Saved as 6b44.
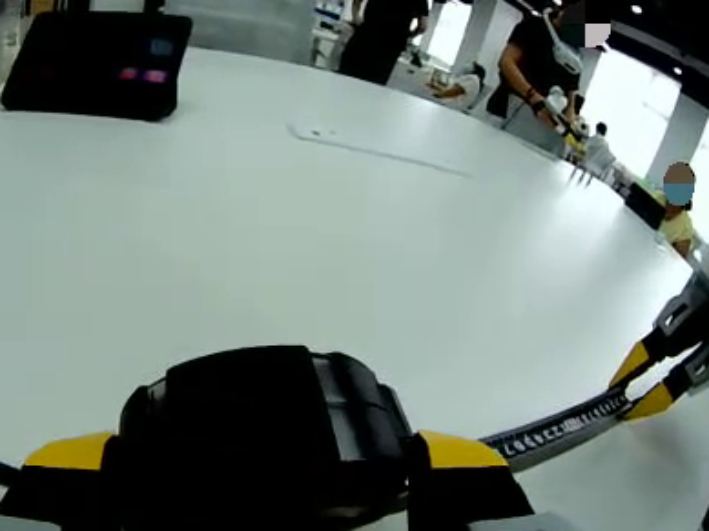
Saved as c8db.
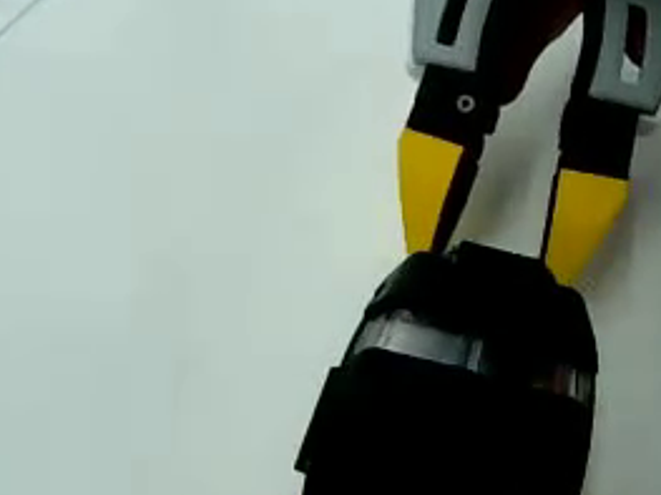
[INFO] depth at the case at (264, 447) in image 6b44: 7.3 centimetres.
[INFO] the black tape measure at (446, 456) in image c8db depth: 7.4 centimetres.
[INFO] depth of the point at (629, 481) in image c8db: 14.4 centimetres.
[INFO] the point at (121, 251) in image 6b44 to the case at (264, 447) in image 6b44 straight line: 20.8 centimetres.
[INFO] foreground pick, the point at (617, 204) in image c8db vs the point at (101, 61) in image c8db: The point at (617, 204) in image c8db.
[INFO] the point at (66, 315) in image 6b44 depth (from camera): 16.9 centimetres.
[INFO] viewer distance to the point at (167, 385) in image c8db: 18.3 centimetres.
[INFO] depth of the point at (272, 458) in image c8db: 16.5 centimetres.
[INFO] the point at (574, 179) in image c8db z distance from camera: 14.9 centimetres.
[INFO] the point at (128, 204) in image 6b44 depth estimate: 26.1 centimetres.
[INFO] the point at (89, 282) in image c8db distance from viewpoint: 21.1 centimetres.
